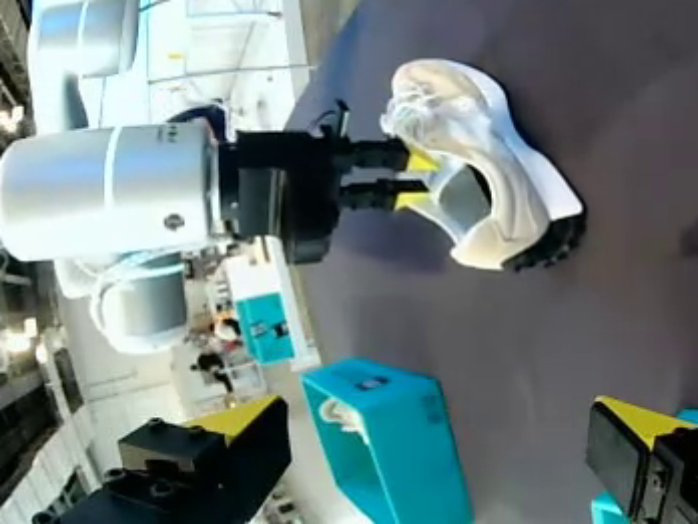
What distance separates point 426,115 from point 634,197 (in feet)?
0.68

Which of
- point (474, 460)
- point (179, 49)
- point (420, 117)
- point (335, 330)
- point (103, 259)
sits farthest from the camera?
point (179, 49)

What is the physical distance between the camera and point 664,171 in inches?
9.99

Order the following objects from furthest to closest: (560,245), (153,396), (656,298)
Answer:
(153,396) → (560,245) → (656,298)

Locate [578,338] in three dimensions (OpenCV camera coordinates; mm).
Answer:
(223, 78, 370)

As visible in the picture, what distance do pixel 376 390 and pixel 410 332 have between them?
11.3 centimetres

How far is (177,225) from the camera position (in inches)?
11.65

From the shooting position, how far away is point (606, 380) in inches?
13.54

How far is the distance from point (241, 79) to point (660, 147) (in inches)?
188.93

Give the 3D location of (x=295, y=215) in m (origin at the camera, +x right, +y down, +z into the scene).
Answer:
(-0.038, -0.032, 0.300)

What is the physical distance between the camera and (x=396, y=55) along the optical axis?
1.864ft

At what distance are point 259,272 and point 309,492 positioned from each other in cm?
642.2

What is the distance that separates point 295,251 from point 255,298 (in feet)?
5.03

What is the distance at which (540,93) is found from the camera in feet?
1.16

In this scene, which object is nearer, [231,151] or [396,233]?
[231,151]

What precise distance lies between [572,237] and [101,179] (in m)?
0.40

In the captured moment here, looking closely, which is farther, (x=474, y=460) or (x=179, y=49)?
(x=179, y=49)

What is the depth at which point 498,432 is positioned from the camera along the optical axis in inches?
20.59

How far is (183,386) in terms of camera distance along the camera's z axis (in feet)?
22.56

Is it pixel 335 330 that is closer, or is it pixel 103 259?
pixel 103 259

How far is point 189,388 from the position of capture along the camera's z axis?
272.58 inches

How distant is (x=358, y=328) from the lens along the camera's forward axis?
2.989 ft

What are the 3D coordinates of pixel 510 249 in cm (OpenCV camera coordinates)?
(13.3, -1.0, 33.3)
